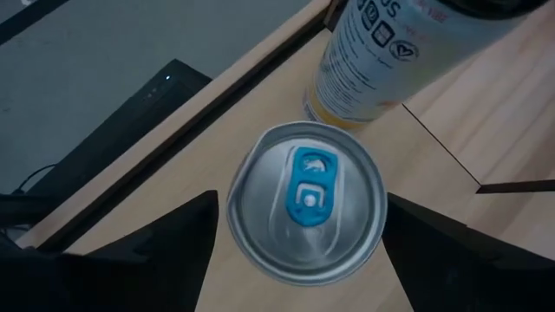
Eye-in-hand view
[request] Distance of the can @ x=307, y=199 from the lens?
[reply] ~8.5 cm
